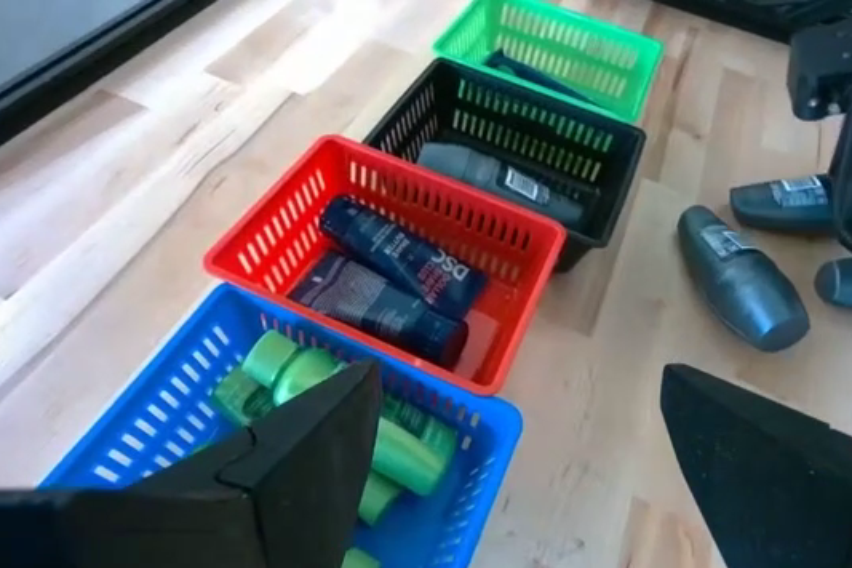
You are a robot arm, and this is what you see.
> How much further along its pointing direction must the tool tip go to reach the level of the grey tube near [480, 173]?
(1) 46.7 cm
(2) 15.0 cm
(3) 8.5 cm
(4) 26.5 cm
(4)
